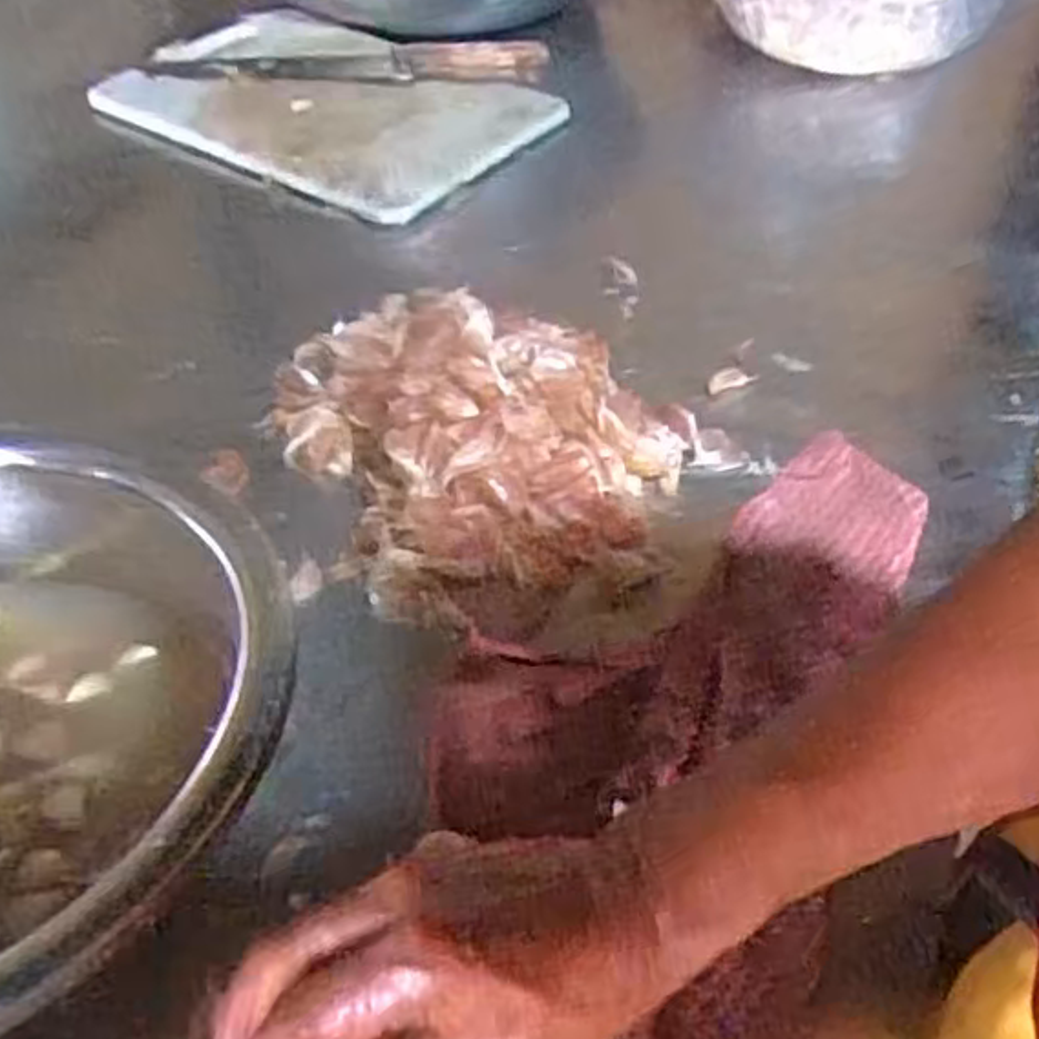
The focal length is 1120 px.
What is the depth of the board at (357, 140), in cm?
95.3
